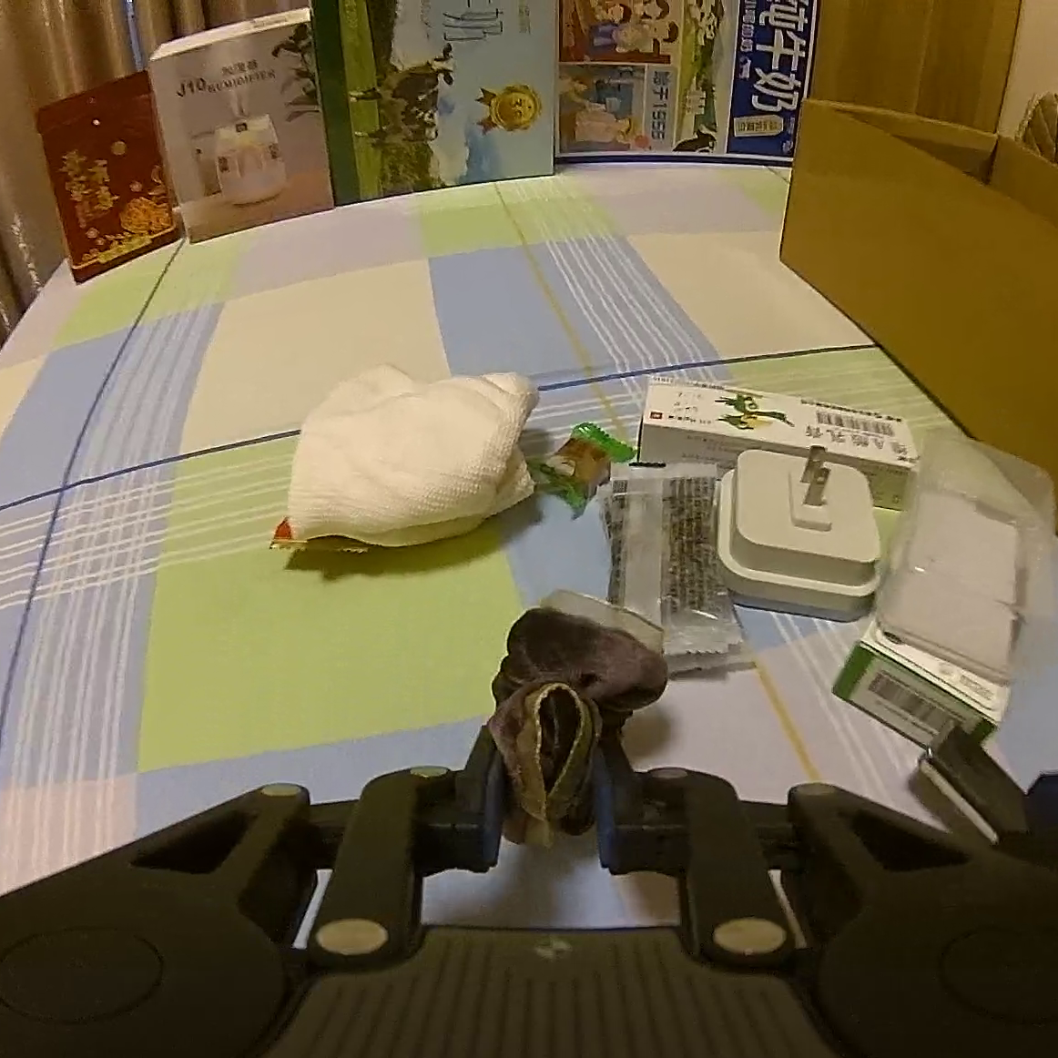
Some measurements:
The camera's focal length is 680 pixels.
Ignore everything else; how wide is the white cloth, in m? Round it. 0.09
